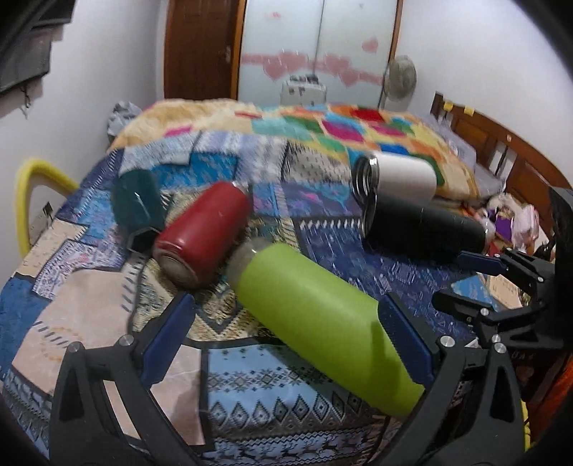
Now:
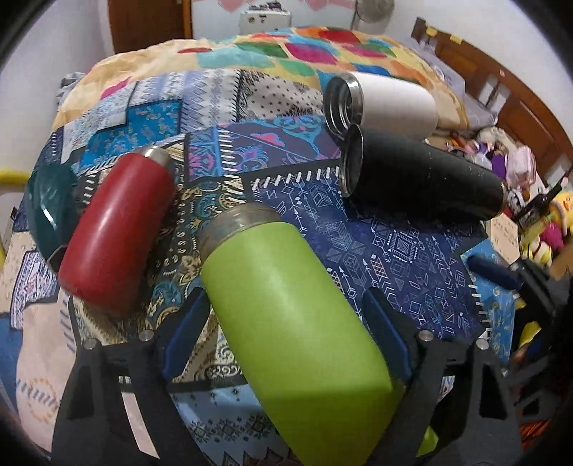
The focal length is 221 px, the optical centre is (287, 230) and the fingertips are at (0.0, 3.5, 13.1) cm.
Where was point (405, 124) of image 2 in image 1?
[410, 188]
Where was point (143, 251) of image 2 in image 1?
[224, 248]
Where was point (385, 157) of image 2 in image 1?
[390, 209]
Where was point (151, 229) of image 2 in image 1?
[232, 235]
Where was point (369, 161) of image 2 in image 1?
[379, 212]
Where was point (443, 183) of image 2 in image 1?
[434, 230]
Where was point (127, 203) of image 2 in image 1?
[223, 210]
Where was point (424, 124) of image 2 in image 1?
[425, 189]
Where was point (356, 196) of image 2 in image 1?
[370, 237]
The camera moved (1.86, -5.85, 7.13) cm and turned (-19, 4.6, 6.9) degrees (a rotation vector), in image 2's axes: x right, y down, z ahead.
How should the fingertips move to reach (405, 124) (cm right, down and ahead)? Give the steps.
Same point in image 1: (410, 188)
Lens distortion: too large to triangulate
Estimated depth ~ 19.9 cm
Right of the camera ~ 13.3 cm
Down from the camera ~ -11.9 cm
Offset = (right, down, depth) - fingertips = (13.3, -11.9, 19.9) - (0.0, 3.5, 13.1) = (13.3, -15.4, 6.8) cm
Would closing now pinch that exact spot? no
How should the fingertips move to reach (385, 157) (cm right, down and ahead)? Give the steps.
Same point in image 1: (390, 209)
Lens distortion: too large to triangulate
Estimated depth ~ 14.1 cm
Right of the camera ~ 7.1 cm
Down from the camera ~ -5.2 cm
Offset = (right, down, depth) - fingertips = (7.1, -5.2, 14.1) - (0.0, 3.5, 13.1) = (7.1, -8.7, 1.0) cm
Would closing now pinch that exact spot? no
